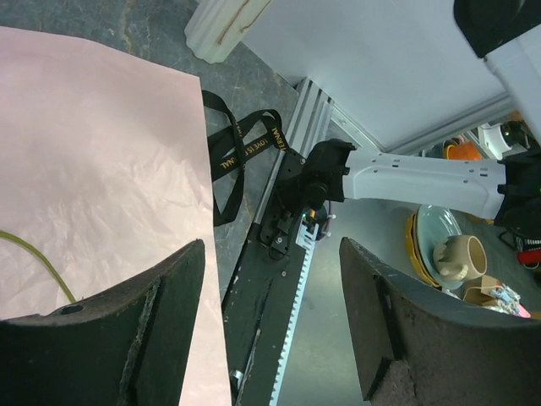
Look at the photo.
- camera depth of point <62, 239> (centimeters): 36
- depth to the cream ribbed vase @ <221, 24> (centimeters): 50
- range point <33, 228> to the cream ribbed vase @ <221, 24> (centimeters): 38
